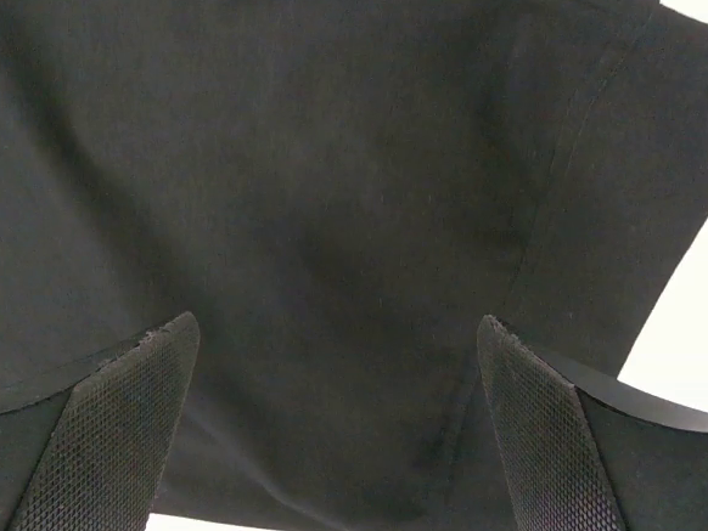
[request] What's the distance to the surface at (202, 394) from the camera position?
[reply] 24.0 cm.
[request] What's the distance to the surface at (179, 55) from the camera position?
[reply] 17.5 cm.
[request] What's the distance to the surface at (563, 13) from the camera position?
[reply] 16.5 cm.
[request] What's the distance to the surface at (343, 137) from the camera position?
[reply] 18.5 cm.
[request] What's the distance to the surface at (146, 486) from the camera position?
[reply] 11.2 cm.
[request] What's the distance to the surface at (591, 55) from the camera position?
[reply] 17.0 cm.
